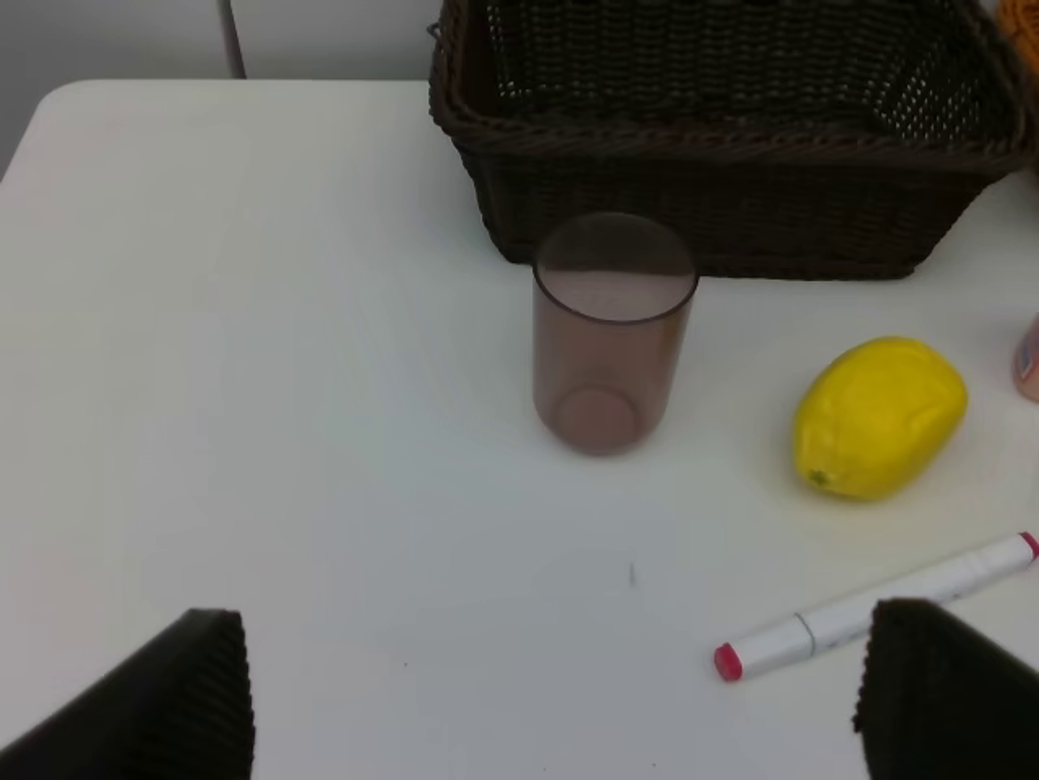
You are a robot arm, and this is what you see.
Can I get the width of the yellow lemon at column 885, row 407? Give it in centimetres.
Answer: 5.6
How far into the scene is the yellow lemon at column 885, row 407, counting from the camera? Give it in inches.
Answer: 16.1
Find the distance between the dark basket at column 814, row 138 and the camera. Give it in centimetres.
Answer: 44.9
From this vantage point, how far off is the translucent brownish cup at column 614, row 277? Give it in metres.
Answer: 0.398
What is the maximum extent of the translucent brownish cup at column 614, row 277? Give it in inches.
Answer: 4.2
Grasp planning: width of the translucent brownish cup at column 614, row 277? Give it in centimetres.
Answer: 6.1
